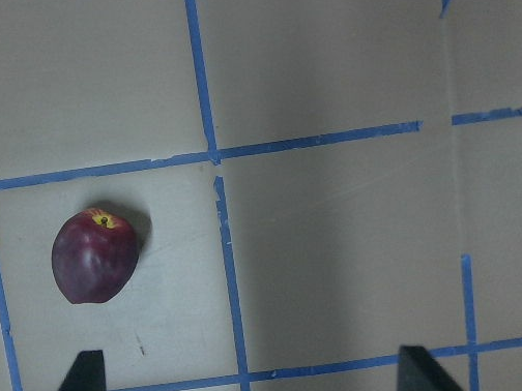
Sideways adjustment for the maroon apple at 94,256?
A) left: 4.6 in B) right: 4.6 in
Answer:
A) left: 4.6 in
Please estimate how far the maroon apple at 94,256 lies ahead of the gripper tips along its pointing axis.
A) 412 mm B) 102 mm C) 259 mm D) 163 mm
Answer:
C) 259 mm
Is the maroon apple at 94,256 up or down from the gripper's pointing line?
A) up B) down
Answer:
B) down
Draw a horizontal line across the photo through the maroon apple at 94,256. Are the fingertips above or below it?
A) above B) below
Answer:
B) below
